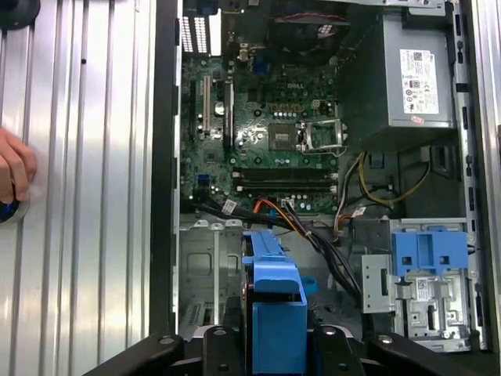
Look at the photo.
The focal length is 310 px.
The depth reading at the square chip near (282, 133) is 48 centimeters.
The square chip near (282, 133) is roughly 4 centimeters across.
